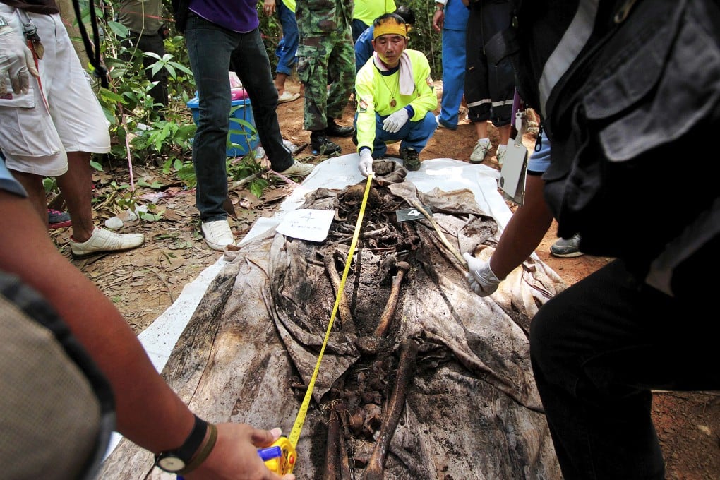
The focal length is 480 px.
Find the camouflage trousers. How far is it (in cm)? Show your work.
Pixel: (324, 73)
Opposite edges: (320, 130), (330, 33)
Size in pixels = √((330 - 320)² + (130 - 33)²) = 98 px
Physical size ≈ 59.3 cm
Distance = focal length × physical size / size in pixels = 480 × 59.3 / 98 = 290.4 cm
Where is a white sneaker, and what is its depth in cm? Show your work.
Pixel: (106, 243)
Opposite edges: (70, 247), (144, 237)
Size in pixels = √((144 - 70)² + (247 - 237)²) = 75 px
Physical size ≈ 30.9 cm
Distance = focal length × physical size / size in pixels = 480 × 30.9 / 75 = 197.8 cm
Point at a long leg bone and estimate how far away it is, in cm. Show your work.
Pixel: (343, 298)
Opposite edges: (327, 255), (351, 332)
Size in pixels = √((351 - 327)² + (332 - 255)²) = 81 px
Physical size ≈ 25.0 cm
Distance = focal length × physical size / size in pixels = 480 × 25.0 / 81 = 148.1 cm
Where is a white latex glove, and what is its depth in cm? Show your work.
Pixel: (480, 275)
Opposite edges: (466, 252), (491, 294)
Size in pixels = √((491 - 466)² + (294 - 252)²) = 49 px
Physical size ≈ 13.3 cm
Distance = focal length × physical size / size in pixels = 480 × 13.3 / 49 = 130.3 cm
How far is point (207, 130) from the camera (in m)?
1.928
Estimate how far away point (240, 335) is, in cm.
137.3
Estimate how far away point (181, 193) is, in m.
2.504
